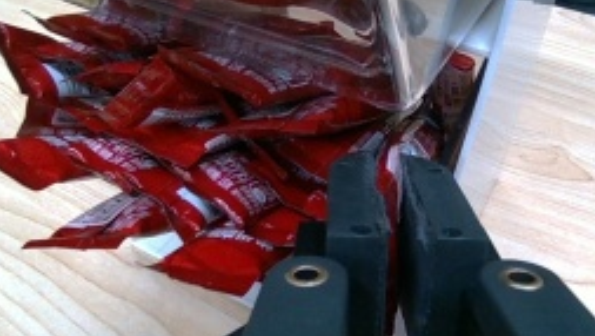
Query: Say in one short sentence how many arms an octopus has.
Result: An octopus has eight arms.
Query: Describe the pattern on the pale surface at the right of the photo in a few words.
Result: Light wood grain
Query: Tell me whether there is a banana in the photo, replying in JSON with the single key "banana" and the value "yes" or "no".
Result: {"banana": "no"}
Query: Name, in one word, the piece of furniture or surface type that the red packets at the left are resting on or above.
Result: Table
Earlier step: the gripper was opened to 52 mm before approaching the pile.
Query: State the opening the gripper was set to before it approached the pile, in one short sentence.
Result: The gripper was opened to 52 mm.
Query: Determine whether the red sachets at x=201, y=123 is located at a distance greater than 30 centimeters from the camera. (yes/no)
Result: no
